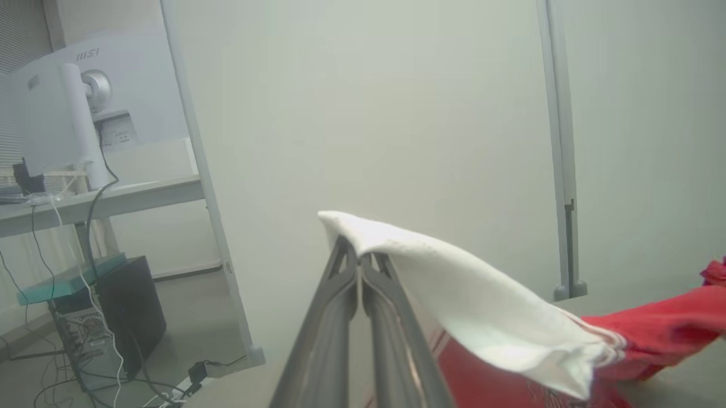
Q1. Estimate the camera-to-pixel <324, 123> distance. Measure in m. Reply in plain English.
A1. The estimated depth of pixel <324, 123> from the camera is 0.746m.

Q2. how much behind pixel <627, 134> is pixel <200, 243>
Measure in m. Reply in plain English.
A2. With pixel <627, 134> set to zero depth, pixel <200, 243> sits at 2.128m.

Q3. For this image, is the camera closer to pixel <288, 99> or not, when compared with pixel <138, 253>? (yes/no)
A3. Yes

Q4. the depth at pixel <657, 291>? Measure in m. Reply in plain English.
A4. Looking through the camera, pixel <657, 291> is about 0.508m away.

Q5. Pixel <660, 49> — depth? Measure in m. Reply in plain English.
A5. Seen from the camera, pixel <660, 49> lies at a depth of 0.763m.

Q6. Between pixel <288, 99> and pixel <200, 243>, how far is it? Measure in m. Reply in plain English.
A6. distance from pixel <200, 243> to pixel <288, 99> is roughly 2.743m

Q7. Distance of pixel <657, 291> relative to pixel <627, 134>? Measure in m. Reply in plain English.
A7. The distance from pixel <627, 134> to pixel <657, 291> is 0.534m.

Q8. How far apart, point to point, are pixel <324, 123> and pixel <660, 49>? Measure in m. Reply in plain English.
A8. The estimated distance from pixel <660, 49> to pixel <324, 123> is 1.010m.

